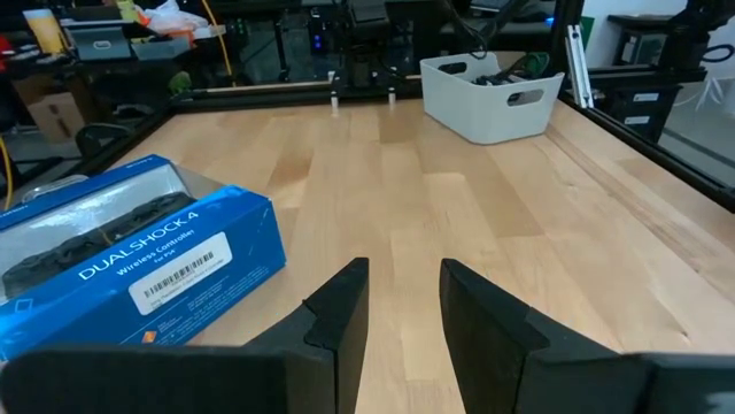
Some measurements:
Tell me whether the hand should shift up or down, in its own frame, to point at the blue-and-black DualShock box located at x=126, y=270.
The gripper should go down.
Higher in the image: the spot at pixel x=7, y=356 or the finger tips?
In the image, the finger tips appear higher than the spot at pixel x=7, y=356.
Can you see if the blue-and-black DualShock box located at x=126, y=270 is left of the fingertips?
yes
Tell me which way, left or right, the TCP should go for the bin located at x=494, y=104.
Right.
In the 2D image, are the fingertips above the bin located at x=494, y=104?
No.
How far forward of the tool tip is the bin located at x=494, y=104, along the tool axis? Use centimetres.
39.0 cm forward.
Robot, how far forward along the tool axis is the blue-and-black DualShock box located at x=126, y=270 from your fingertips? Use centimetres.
Around 10.2 cm forward.
